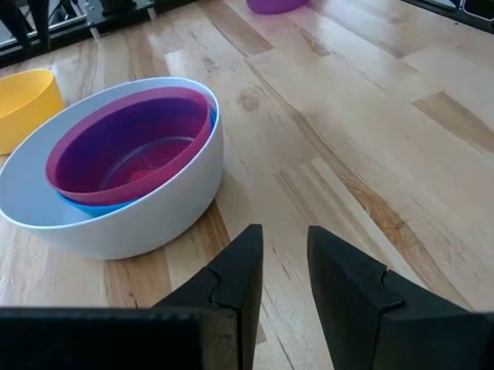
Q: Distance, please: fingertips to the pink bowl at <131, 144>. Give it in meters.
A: about 0.223 m
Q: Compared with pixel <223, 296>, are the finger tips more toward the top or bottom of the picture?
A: top
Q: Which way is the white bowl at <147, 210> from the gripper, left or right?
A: left
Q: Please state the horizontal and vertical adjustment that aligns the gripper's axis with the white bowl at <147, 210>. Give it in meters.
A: left by 0.072 m, down by 0.020 m
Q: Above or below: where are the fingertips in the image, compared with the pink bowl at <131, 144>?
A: below
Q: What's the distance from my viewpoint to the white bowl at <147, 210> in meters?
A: about 0.187 m
